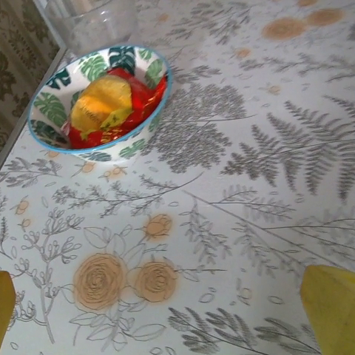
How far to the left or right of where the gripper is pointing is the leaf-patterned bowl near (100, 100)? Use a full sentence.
To line the gripper up with the leaf-patterned bowl near (100, 100), it needs to move 4.3cm left.
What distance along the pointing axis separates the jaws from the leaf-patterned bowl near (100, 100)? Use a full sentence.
In the gripper's forward direction, the gap from the tips to the leaf-patterned bowl near (100, 100) measures 17.8cm.
